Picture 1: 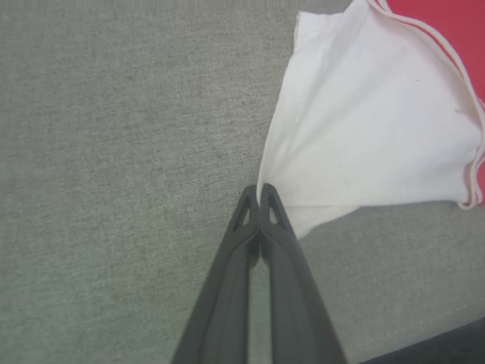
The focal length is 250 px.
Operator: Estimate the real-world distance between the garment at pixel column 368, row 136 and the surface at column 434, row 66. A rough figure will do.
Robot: 65 millimetres
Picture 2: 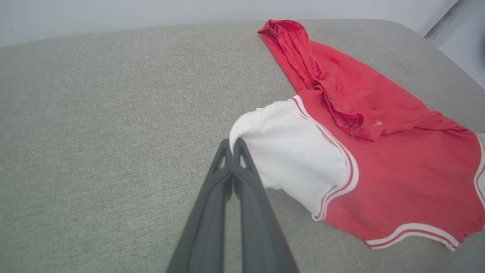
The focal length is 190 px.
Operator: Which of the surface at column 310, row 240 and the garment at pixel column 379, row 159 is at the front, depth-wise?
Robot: the surface at column 310, row 240
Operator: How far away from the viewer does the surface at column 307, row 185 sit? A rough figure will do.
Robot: 147 millimetres
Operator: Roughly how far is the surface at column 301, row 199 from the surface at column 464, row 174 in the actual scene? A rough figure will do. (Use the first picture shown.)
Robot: 99 millimetres
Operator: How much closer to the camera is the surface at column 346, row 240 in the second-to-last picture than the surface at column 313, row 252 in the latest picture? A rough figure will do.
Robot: 58 millimetres
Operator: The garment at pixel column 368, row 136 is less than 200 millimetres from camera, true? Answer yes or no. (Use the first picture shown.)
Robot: yes
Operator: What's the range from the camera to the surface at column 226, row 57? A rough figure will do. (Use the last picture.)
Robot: 312 millimetres
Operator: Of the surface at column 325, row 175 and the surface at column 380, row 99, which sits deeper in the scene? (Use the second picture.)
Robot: the surface at column 380, row 99
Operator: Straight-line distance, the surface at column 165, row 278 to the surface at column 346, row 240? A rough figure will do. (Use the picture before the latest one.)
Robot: 95 millimetres
